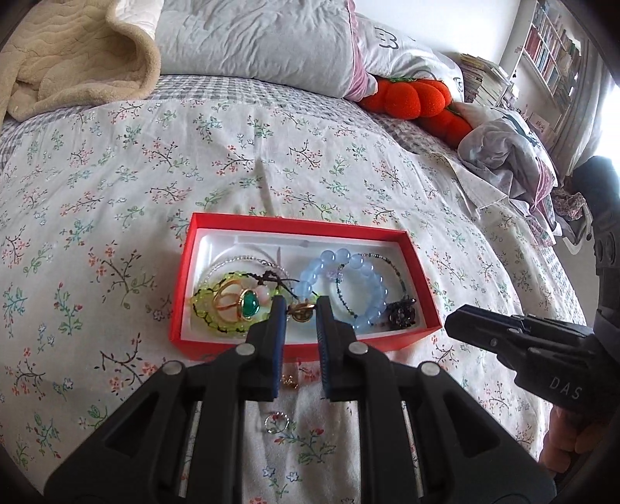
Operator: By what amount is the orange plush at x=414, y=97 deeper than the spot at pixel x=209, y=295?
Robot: By about 44.6 centimeters.
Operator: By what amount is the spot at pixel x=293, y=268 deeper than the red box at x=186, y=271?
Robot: By about 3.6 centimeters.
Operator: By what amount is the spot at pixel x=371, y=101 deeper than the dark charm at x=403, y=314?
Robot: By about 48.8 centimeters.
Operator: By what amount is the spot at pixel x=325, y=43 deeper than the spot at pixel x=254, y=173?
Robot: By about 14.2 centimeters.
